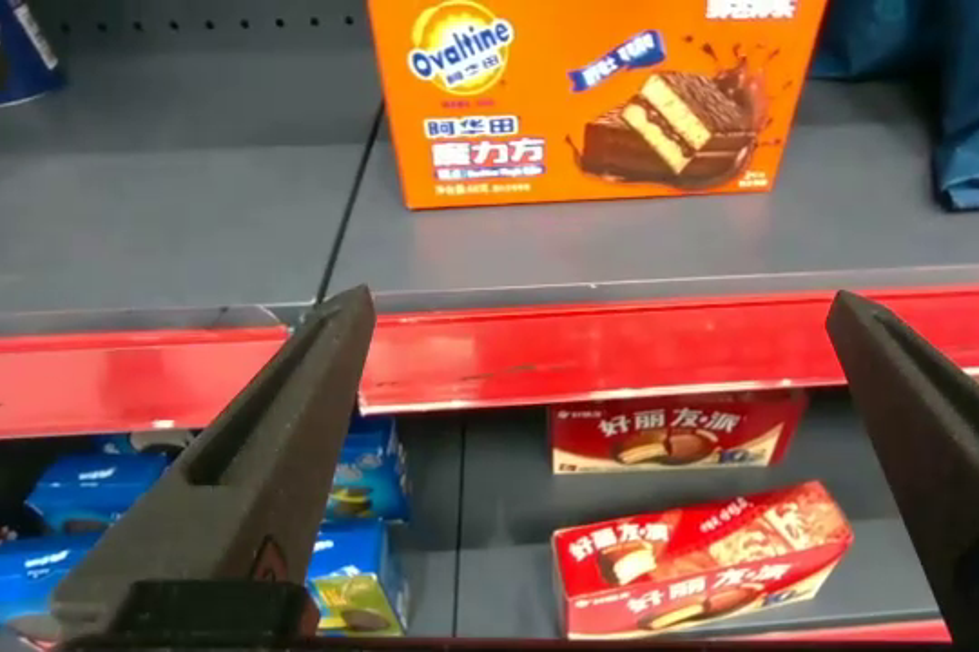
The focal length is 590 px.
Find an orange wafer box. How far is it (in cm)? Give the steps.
Pixel: (593, 91)
Edge pixels: (385, 105), (796, 105)
Span in pixels = 796 - 385 = 411 px
Physical span ~ 17.2 cm
Distance = focal length * physical span / span in pixels = 590 * 17.2 / 411 = 24.7 cm
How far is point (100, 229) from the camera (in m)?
0.271
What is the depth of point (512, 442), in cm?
61.8
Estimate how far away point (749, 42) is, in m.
0.234
